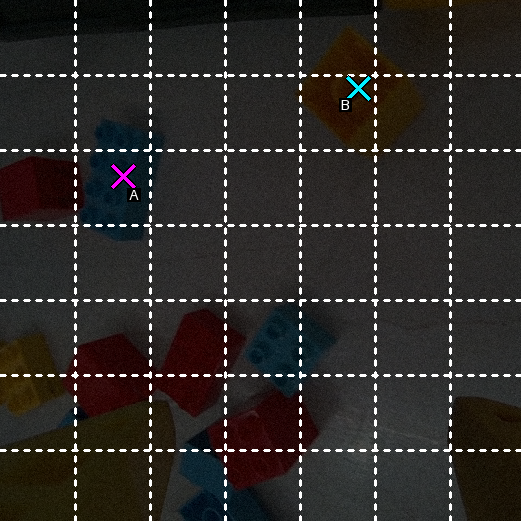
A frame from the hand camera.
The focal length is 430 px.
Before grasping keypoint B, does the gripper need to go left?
No
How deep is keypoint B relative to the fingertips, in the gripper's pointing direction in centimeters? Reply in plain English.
About 10.6 centimetres.
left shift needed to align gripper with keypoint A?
Yes
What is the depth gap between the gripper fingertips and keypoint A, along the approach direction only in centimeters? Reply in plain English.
About 16.3 centimetres.
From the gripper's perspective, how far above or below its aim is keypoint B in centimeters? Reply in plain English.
That's 6.0 centimetres up, gripper frame.
